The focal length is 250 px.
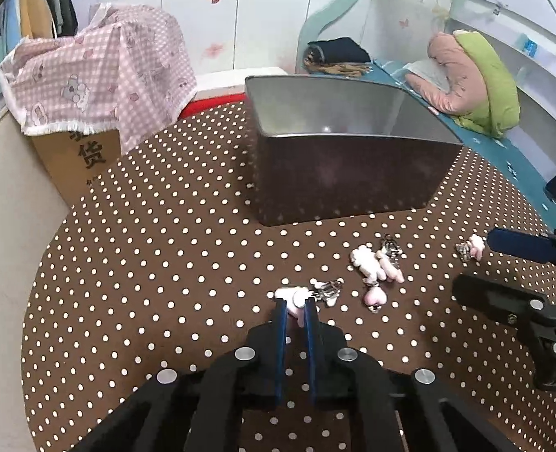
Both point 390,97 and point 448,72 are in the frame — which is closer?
point 390,97

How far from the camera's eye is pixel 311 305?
110 millimetres

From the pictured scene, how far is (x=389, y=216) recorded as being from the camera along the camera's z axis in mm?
179

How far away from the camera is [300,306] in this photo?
4.96 inches

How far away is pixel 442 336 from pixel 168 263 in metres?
0.179

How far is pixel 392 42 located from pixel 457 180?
174.0cm

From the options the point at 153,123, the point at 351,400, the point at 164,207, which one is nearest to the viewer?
the point at 351,400

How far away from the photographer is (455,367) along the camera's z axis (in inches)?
4.24

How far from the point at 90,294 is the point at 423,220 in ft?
0.823

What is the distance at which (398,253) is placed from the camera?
0.156 meters

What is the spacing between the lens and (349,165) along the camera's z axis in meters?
0.137

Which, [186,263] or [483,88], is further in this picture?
[483,88]

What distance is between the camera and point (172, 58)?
0.847 m

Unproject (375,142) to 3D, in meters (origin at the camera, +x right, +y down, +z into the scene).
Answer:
(0.052, -0.046, 0.125)

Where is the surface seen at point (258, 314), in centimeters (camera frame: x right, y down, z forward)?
(-1.1, 4.8, 13.0)

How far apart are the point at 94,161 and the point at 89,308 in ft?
2.693

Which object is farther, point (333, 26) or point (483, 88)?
point (333, 26)

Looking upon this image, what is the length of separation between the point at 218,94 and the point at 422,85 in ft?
3.667

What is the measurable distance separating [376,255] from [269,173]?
0.081 m

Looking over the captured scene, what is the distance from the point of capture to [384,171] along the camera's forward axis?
5.71 inches

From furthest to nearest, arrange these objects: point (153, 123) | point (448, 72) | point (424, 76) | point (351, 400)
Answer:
point (424, 76), point (448, 72), point (153, 123), point (351, 400)

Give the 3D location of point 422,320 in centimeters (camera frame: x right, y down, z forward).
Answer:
(8.8, 5.7, 12.9)

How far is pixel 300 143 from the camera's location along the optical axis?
120 millimetres
